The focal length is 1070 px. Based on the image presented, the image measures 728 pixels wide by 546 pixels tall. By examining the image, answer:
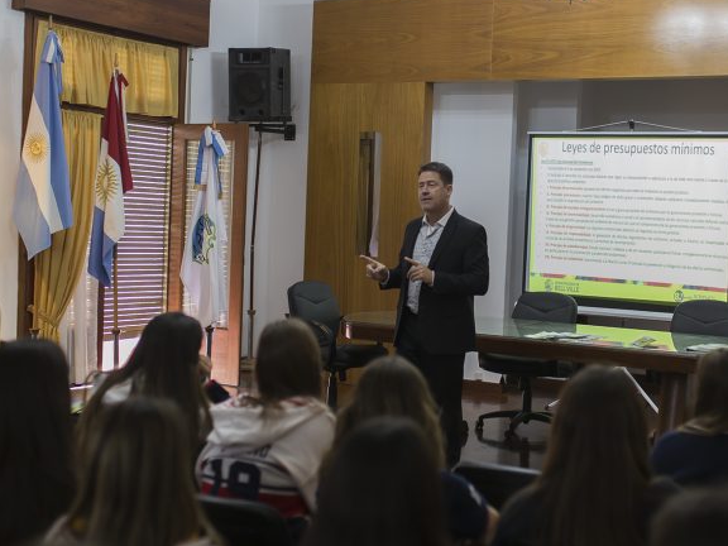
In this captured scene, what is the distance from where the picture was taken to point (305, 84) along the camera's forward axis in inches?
334

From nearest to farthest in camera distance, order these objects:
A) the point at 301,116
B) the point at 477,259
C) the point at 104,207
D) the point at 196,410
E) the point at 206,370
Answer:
the point at 196,410
the point at 206,370
the point at 477,259
the point at 104,207
the point at 301,116

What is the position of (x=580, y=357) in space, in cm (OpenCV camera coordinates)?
(105, 41, 512)

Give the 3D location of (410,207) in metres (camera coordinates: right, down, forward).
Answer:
(0.34, -0.48, 7.89)

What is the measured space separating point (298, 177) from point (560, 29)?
7.99 feet

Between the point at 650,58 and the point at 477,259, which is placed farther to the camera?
the point at 650,58

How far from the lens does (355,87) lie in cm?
812

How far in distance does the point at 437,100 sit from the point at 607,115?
1663 mm

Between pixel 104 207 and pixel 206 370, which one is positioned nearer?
pixel 206 370

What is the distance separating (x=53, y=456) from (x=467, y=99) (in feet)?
20.7

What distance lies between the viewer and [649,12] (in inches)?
274

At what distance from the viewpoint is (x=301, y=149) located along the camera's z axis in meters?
8.53

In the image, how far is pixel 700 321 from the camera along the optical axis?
20.0 ft

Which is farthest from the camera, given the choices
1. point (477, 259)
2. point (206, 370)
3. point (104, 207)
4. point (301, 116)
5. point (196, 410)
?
point (301, 116)

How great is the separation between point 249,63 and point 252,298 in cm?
186

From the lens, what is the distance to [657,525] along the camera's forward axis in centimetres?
119

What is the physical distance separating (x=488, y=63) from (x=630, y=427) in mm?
5846

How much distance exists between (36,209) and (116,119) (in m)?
0.77

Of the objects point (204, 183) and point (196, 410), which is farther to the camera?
point (204, 183)

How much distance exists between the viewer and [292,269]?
8596 mm

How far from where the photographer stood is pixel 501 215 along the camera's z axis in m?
7.96

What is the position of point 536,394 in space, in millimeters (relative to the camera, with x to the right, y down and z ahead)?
(1287, 909, 7920)

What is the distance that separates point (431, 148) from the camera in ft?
26.9
